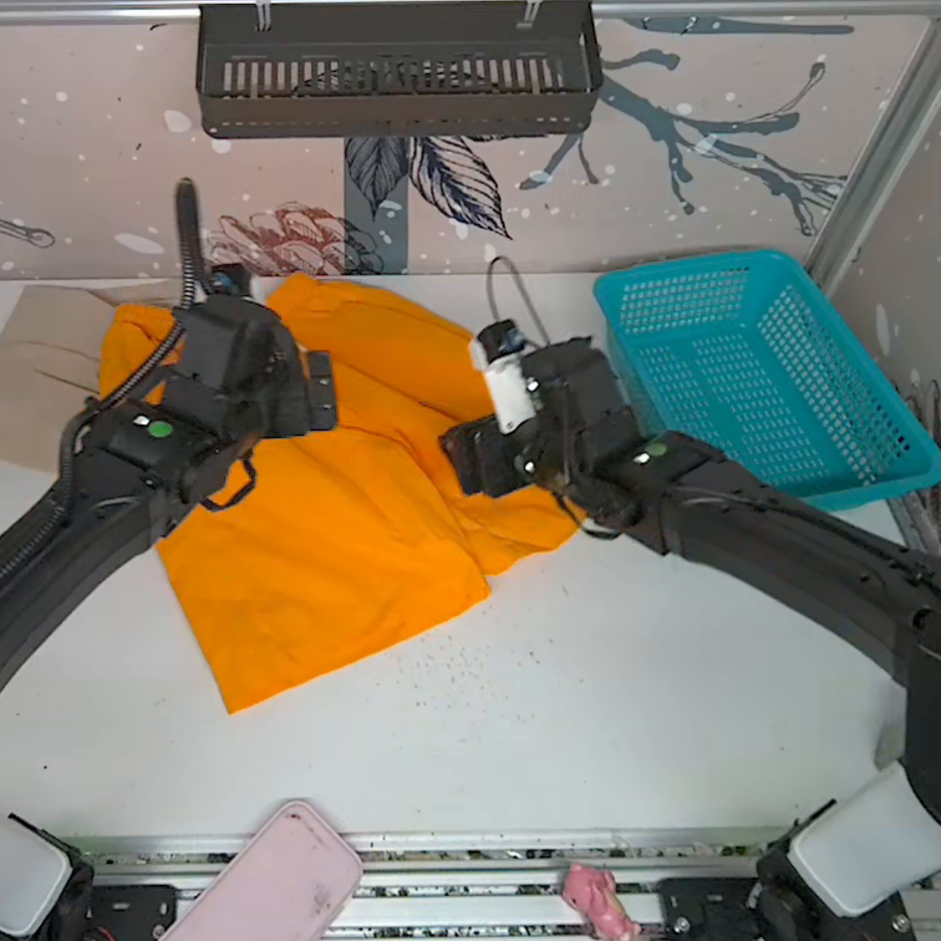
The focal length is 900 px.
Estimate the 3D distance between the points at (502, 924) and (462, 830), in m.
0.076
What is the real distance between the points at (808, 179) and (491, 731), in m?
0.796
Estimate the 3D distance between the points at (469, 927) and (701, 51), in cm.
91.2
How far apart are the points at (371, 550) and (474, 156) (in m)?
0.511
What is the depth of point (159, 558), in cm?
95.4
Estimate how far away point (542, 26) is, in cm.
92.8
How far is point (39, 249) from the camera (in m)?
1.228
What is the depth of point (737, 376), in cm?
112.7
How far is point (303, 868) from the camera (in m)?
0.757
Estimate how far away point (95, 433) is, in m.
0.587
